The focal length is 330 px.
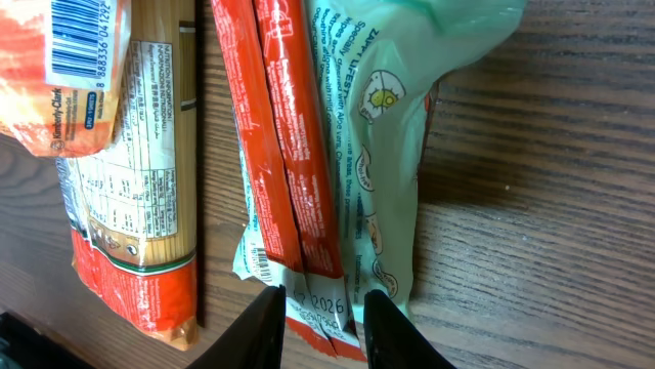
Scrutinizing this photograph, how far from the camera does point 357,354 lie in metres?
0.098

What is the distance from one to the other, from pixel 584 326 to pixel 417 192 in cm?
7.1

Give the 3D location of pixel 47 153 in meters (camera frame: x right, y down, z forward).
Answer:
(-0.093, -0.010, 0.110)

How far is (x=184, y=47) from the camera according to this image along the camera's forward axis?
122mm

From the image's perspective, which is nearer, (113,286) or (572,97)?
(572,97)

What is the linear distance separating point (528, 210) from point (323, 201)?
67mm

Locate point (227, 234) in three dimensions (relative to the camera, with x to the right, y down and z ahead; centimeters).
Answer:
(-4.8, 2.5, 16.5)

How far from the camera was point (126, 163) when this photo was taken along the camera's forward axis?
130mm

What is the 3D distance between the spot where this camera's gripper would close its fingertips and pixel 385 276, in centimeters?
2.0

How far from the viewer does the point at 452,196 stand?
4.39 inches

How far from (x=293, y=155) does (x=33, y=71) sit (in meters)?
0.082

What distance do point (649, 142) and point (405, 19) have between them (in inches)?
2.89

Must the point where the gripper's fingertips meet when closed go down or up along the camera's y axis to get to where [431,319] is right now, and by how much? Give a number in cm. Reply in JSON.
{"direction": "down", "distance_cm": 1.9}

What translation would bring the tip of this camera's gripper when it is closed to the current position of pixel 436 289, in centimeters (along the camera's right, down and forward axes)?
(4.3, 0.6, 3.1)

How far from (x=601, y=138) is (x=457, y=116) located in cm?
3.7

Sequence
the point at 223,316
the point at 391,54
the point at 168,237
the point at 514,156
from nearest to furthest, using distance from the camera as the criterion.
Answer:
the point at 391,54, the point at 514,156, the point at 168,237, the point at 223,316

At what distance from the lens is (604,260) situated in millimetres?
99

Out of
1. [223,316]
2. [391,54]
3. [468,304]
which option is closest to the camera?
[391,54]

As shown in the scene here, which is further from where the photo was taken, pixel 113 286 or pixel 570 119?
pixel 113 286

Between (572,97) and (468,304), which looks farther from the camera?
(468,304)

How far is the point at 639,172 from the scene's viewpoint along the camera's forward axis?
8.8 cm

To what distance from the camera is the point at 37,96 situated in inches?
3.88

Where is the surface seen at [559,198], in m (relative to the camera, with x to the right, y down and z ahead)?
(0.070, 0.004, 0.098)

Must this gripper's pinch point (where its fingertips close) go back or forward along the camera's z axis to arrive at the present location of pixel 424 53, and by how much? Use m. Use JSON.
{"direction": "back", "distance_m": 0.023}

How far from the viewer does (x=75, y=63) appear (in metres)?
0.098

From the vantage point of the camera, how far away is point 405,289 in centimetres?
10.8
